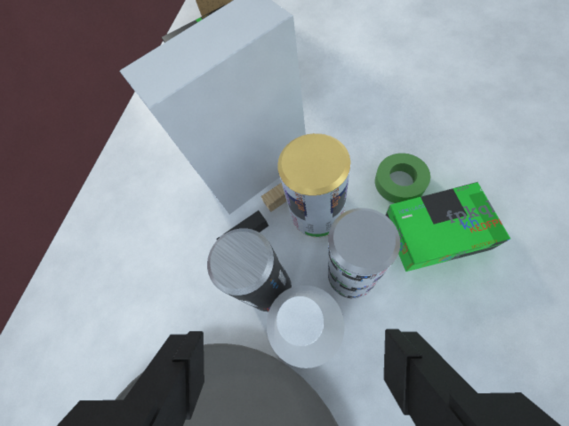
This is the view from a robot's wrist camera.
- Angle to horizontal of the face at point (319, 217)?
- 90 degrees
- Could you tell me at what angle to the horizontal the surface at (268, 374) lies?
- 20 degrees
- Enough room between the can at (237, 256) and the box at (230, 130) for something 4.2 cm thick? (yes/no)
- yes
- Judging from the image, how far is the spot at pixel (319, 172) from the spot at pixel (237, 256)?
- 10.2 cm
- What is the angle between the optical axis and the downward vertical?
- 25 degrees
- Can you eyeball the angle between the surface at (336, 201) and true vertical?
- 0 degrees
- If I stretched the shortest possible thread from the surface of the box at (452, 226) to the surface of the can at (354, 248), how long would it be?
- 3.2 cm
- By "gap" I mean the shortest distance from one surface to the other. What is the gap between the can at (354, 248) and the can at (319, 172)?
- 2.7 cm
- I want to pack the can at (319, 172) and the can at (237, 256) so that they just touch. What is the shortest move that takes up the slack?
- 5.0 cm
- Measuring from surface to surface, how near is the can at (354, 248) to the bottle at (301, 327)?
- 1.9 cm
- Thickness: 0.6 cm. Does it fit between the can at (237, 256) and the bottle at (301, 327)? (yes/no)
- yes
